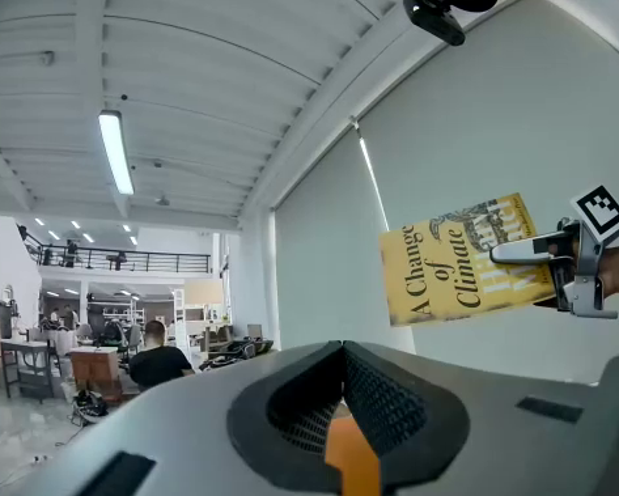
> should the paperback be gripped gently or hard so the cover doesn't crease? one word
gently
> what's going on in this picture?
a gripper on the right holds up a yellow book in a big white workshop, with a person in a dark shirt sitting in the background.
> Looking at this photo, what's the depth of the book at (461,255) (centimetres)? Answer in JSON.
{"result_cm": 23}
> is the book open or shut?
the book is shut.
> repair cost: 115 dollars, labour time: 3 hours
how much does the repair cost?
115 dollars
